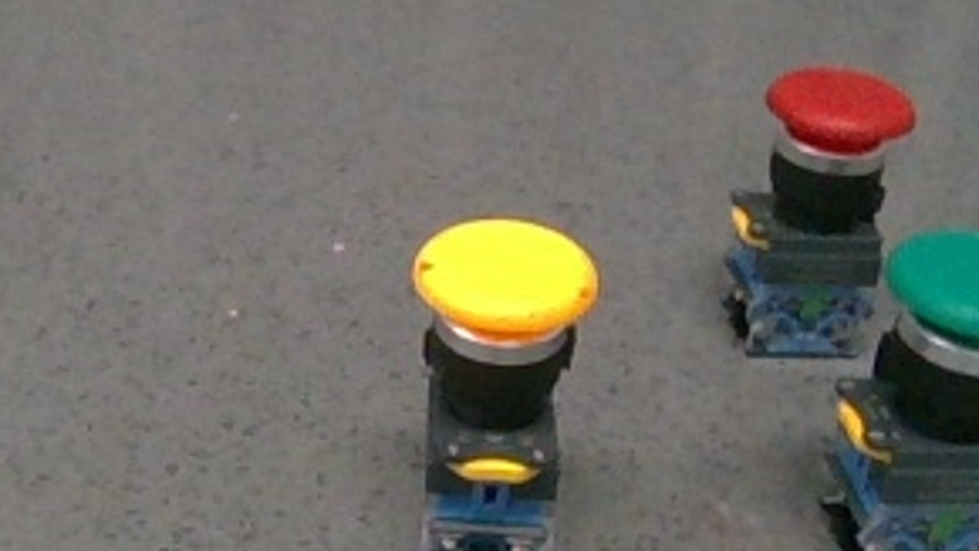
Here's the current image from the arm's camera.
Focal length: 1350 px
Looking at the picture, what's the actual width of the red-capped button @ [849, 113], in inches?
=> 1.4 inches
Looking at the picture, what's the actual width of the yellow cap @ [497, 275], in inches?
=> 1.5 inches
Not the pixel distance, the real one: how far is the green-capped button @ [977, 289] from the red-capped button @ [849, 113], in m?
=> 0.089 metres
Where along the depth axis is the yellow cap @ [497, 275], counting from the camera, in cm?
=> 27.9 centimetres
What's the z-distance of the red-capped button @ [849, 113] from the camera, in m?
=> 0.351 metres
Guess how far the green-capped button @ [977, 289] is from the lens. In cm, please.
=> 27.4 centimetres
